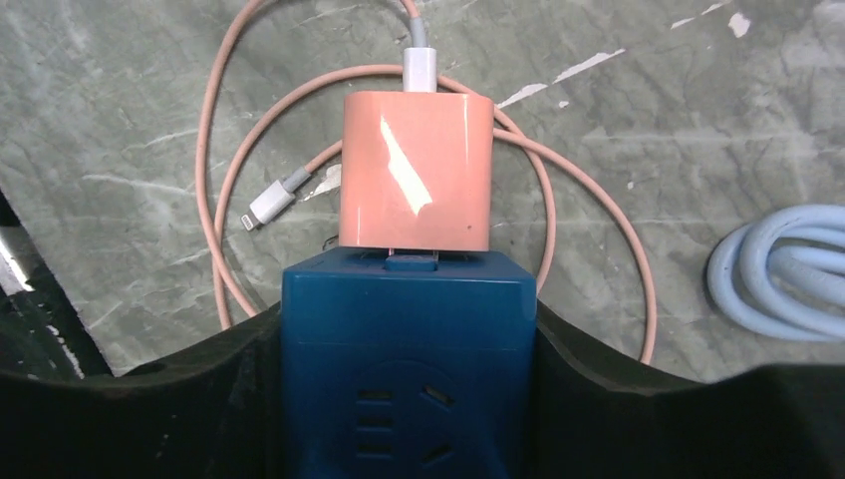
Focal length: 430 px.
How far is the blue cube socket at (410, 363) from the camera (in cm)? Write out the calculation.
Real span ≈ 5.8 cm
Edges: (282, 363), (530, 363)
Apparent span = 530 - 282 = 248 px
Distance = focal length · real span / apparent span = 430 · 5.8 / 248 = 10.1 cm
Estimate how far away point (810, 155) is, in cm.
14.5
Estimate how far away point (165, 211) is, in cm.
15.4
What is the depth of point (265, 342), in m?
0.094
